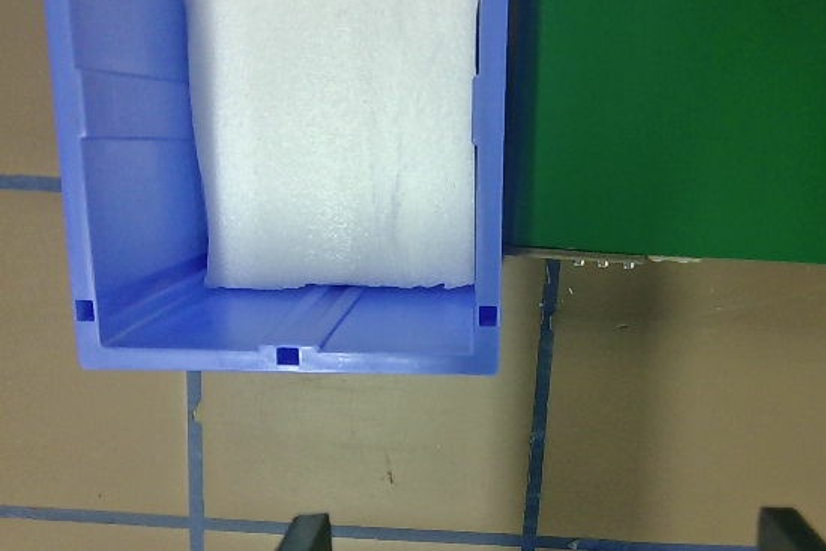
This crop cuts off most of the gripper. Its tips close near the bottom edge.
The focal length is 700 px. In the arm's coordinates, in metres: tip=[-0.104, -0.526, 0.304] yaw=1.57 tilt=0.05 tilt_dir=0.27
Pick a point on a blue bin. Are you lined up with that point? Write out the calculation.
Blue bin: at (147, 316)
Where the gripper would land: (508, 339)
Offset right in the image ≈ -0.190 m
Offset up in the image ≈ 0.008 m
Image right, in the arm's axes = (cos(yaw), sin(yaw)) = (cos(1.57), sin(1.57)) = (0.001, 1.000)
Image up, in the arm's axes = (-sin(yaw), cos(yaw)) = (-1.000, 0.001)
Move = offset right * image right + offset up * image up = -0.190 * (0.001, 1.000) + 0.008 * (-1.000, 0.001) = (-0.008, -0.190) m
Goal = tip + move = (-0.104, -0.526) + (-0.008, -0.190) = (-0.112, -0.716) m
Length of the move = sqrt((-0.008)^2 + (-0.190)^2) = 0.190 m
Lined up (within 0.02 m)? 0.190 >= 0.02, so no
